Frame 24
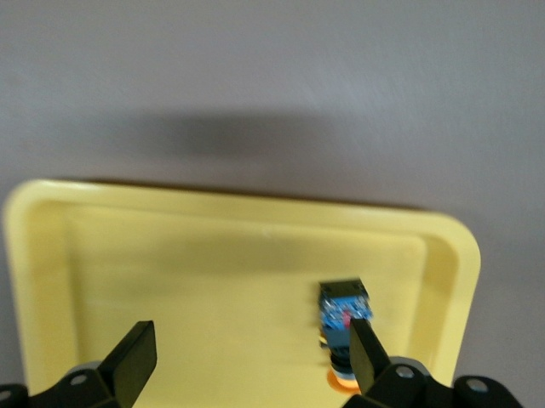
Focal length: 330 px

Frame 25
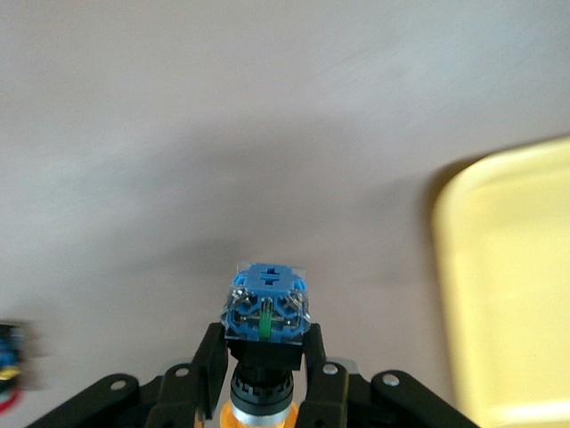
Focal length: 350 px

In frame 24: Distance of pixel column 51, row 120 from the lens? 24.0 cm
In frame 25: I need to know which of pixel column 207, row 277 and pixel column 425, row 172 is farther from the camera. pixel column 207, row 277
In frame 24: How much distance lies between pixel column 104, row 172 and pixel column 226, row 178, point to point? 9.3 cm
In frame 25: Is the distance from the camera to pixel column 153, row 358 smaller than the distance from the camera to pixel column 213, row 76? no
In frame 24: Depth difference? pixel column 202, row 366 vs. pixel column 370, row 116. 6.3 cm
